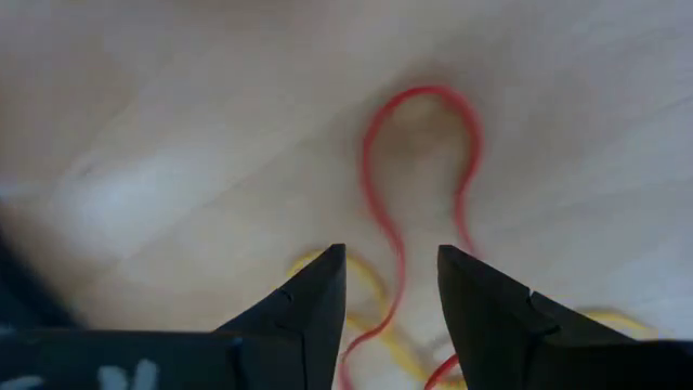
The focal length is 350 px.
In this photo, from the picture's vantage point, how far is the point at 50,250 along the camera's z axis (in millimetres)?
166

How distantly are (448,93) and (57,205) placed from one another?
6.71 inches

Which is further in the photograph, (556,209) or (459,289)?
(556,209)

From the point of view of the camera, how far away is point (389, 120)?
0.111 m

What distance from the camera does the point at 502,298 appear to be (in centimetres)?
6.9

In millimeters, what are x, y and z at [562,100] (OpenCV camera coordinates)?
(60, -28, 98)

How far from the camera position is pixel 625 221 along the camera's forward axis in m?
0.106

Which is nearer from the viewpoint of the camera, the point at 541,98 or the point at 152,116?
the point at 541,98

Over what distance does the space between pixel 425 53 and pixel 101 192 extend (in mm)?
140

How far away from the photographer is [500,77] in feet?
0.327

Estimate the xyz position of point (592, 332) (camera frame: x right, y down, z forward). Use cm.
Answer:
(4.0, 2.2, 5.7)

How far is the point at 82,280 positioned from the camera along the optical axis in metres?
0.169

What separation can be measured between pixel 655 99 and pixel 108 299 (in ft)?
0.745

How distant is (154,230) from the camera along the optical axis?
0.148 metres

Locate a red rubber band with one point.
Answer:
(417, 163)

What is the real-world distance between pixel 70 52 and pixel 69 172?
0.050m

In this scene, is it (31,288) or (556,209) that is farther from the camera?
(31,288)

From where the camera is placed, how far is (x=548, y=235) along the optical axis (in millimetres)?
113
